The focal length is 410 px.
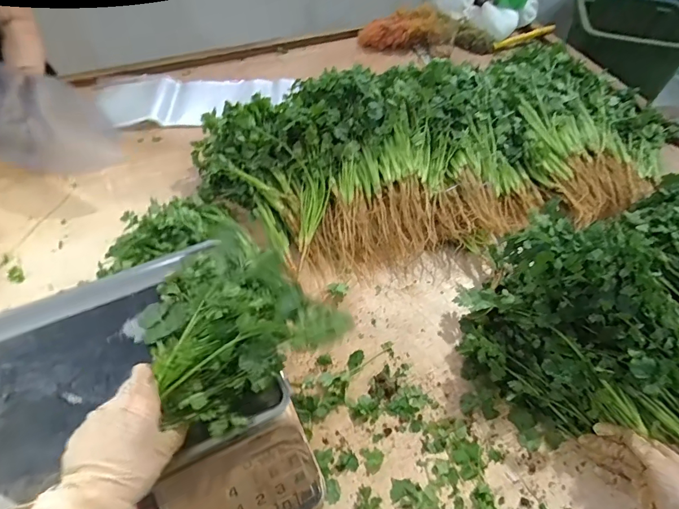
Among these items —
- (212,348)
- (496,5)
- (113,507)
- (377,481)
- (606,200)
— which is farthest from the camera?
(496,5)

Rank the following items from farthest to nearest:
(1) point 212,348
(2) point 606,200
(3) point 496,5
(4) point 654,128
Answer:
(3) point 496,5
(4) point 654,128
(2) point 606,200
(1) point 212,348

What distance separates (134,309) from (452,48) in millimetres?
1040

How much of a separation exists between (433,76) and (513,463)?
0.645 metres

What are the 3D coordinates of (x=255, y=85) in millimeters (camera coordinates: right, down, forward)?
(-205, -414, 1008)

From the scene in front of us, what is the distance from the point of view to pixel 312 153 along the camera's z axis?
702 mm

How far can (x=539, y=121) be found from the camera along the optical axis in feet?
2.588

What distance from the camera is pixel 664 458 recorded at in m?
0.411

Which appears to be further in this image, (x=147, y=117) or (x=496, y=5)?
(x=496, y=5)

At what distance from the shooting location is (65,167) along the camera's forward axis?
803mm

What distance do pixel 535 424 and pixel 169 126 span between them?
2.934ft

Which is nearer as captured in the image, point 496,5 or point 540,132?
point 540,132

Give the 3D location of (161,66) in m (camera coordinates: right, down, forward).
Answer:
(-0.450, -0.477, 1.053)

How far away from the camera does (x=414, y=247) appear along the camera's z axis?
66.3 cm

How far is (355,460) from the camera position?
1.641 feet

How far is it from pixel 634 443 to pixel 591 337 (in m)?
0.121

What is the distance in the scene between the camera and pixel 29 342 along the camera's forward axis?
1.589 ft

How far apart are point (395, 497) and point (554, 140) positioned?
2.231 ft

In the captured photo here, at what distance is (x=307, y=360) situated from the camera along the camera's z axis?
0.585 meters

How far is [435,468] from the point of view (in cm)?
49.4

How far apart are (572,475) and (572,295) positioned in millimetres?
223

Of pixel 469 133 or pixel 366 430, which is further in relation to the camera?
pixel 469 133

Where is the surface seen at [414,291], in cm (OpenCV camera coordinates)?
(12.0, 5.9, 64.9)
